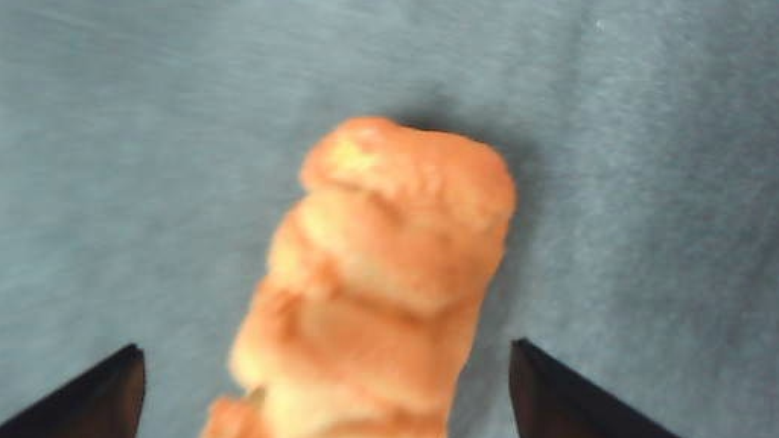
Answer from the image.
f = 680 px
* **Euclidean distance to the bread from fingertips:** 0.04 metres
